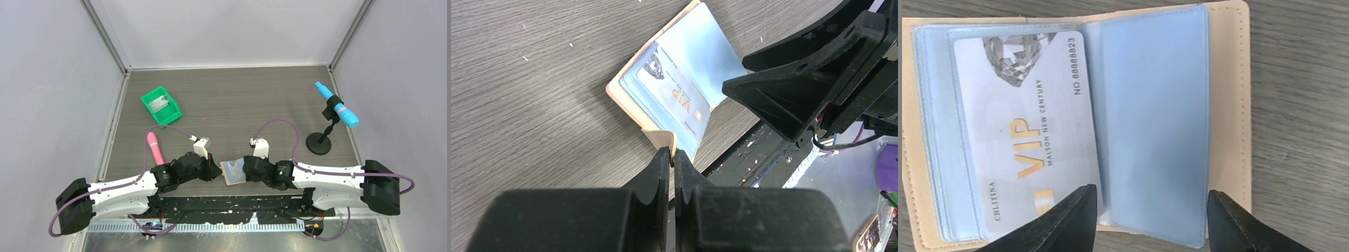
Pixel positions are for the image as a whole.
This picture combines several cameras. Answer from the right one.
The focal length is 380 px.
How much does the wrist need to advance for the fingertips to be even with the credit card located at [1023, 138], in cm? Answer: around 2.9 cm
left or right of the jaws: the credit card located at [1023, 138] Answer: left
